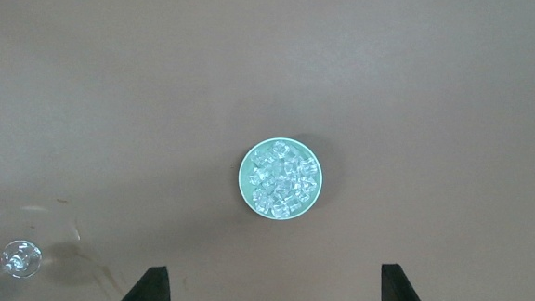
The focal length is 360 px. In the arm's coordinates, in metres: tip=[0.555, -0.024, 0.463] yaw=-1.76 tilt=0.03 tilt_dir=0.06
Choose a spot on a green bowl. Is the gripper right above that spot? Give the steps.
Green bowl: pixel (246, 167)
Spot straight below the gripper: (292, 154)
Gap right in the picture ≈ -0.075 m
Gap up in the picture ≈ -0.021 m
Picture right, in the arm's axes = (cos(yaw), sin(yaw)) = (cos(-1.76), sin(-1.76)) = (-0.188, -0.982)
Picture up, in the arm's axes = (-sin(yaw), cos(yaw)) = (0.982, -0.188)
Move = gap right × picture right + gap up × picture up = -0.075 × (-0.188, -0.982) + (-0.021) × (0.982, -0.188) = (-0.007, 0.078) m
Target = tip + move = (0.555, -0.024) + (-0.007, 0.078) = (0.548, 0.054) m
Distance to move = √((-0.007)² + 0.078²) = 0.078 m
Lined up (within 0.02 m)? 0.078 ≥ 0.02, so no
